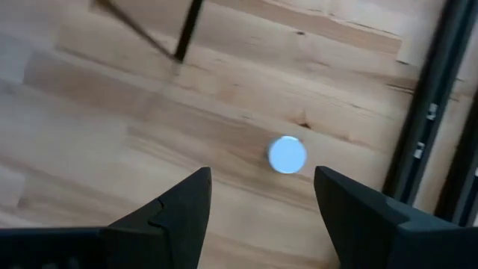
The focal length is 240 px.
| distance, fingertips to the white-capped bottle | 8cm |
